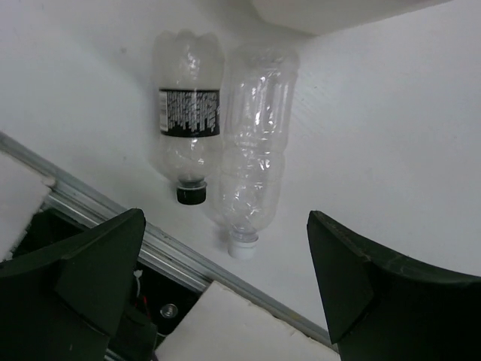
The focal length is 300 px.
(1) Sweeping upward from the bottom border of the picture, would the labelled bottle @ (189,60) be reached after the white cap @ (239,250)?
Solution: Yes.
(2) If you pan a magnifier downward starting at the photo's top edge, which of the labelled bottle @ (189,60) or the white cap @ (239,250) does it pass over first?
Solution: The labelled bottle.
